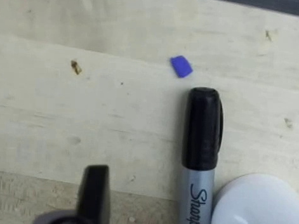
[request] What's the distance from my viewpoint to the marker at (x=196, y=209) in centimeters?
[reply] Approximately 29.7 centimeters.
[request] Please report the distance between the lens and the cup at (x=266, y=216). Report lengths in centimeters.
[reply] Approximately 25.4 centimeters.
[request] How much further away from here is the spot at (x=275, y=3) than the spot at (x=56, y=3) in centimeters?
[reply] Approximately 88.8 centimeters.
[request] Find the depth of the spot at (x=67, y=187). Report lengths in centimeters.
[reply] Approximately 31.5 centimeters.
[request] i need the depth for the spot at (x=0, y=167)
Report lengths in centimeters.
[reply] Approximately 31.0 centimeters.
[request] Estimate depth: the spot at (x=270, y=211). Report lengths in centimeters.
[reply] Approximately 26.0 centimeters.
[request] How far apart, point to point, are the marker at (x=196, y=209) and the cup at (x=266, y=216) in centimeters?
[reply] Approximately 5.6 centimeters.
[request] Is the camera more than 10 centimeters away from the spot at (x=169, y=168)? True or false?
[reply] True.
